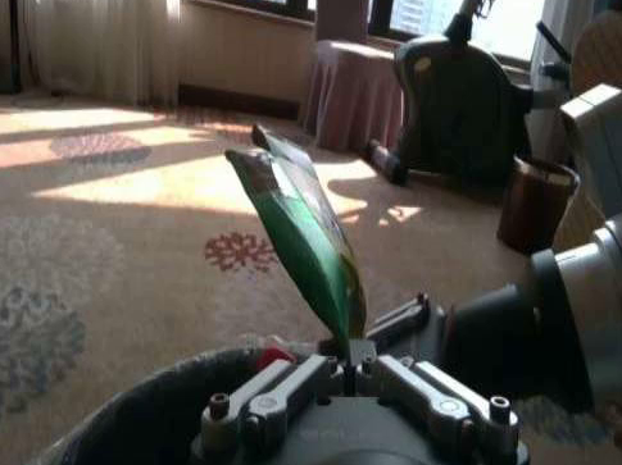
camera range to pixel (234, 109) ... 2.64 m
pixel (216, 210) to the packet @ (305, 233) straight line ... 1.22 m
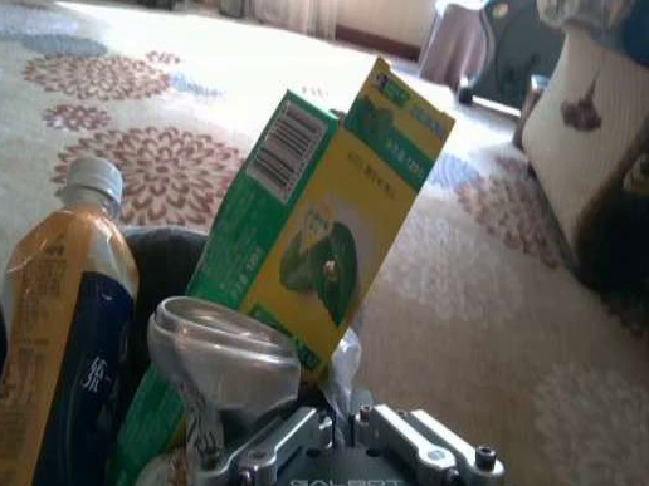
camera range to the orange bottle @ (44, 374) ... 0.16 m
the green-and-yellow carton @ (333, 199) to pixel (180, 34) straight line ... 2.74 m
